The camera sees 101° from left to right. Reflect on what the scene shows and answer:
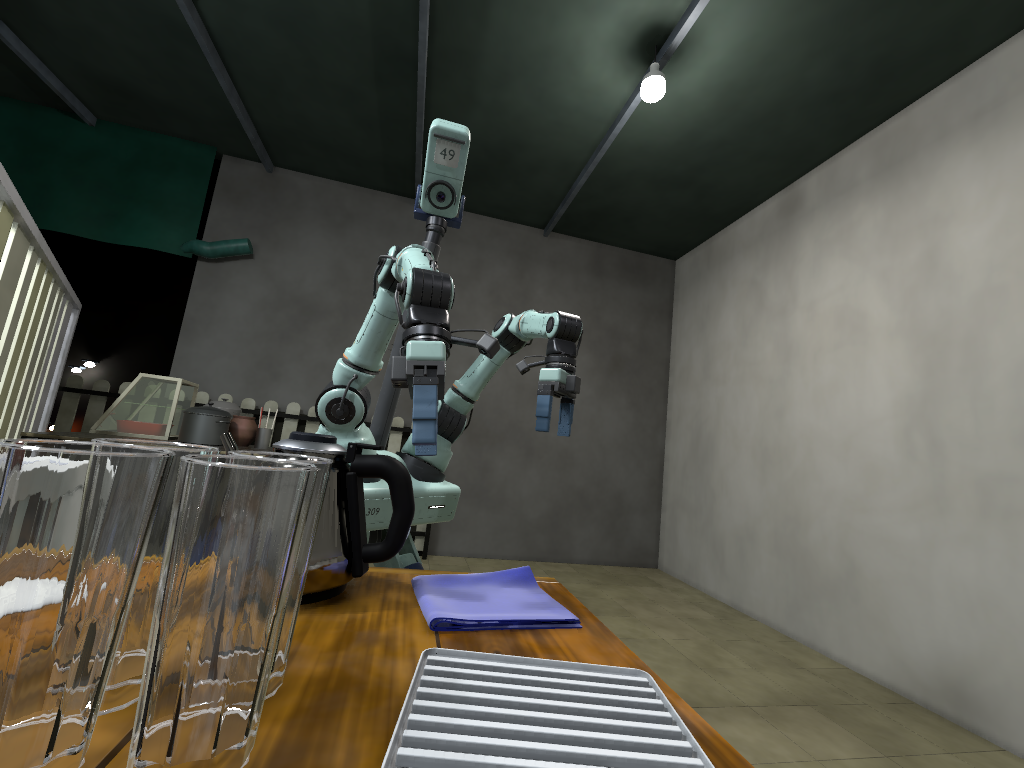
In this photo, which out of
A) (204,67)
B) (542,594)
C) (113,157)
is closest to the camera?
(542,594)

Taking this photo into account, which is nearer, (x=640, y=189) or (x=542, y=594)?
(x=542, y=594)

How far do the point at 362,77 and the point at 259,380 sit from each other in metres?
2.23

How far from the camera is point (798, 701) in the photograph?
5.922 feet

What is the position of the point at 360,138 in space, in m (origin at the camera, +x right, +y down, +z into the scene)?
(-1.097, -1.777, 3.085)

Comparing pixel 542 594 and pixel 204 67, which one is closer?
pixel 542 594

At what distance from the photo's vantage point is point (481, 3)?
6.722 feet

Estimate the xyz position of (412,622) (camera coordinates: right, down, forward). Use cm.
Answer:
(-10.3, 24.8, 44.2)

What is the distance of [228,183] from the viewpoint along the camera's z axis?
3.44 meters

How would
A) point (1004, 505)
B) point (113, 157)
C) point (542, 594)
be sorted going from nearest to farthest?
point (542, 594) → point (1004, 505) → point (113, 157)

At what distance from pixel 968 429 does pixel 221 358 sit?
14.681 feet

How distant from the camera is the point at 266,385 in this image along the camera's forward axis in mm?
3317

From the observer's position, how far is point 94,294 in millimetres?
12463

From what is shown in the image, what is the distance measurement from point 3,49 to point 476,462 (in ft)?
13.42

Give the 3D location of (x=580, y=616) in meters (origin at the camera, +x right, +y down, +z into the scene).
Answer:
(0.083, 0.280, 0.514)

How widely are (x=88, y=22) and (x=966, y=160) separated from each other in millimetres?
4663

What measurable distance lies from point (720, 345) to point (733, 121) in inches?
64.01

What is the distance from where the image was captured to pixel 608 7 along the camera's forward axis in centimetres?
200.0

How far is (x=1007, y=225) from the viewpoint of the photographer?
6.054 feet

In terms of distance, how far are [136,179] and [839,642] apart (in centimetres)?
550.0

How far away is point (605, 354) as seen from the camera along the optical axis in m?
4.03

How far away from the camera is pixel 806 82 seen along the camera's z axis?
225.9 centimetres

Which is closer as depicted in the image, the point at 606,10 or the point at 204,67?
the point at 606,10
